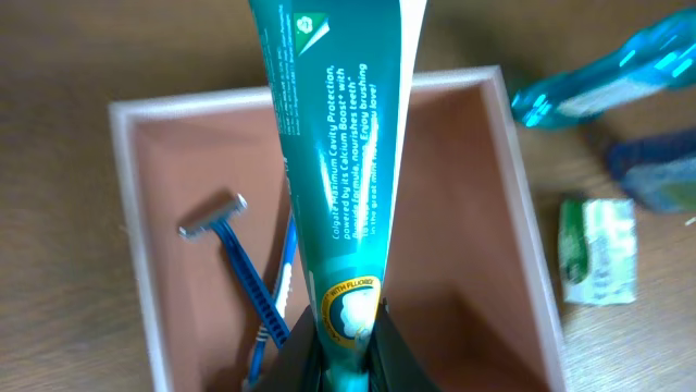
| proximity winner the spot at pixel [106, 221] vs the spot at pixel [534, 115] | The spot at pixel [106, 221] |
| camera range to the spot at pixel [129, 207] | 14.6 cm |
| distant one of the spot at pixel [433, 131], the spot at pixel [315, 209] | The spot at pixel [433, 131] |
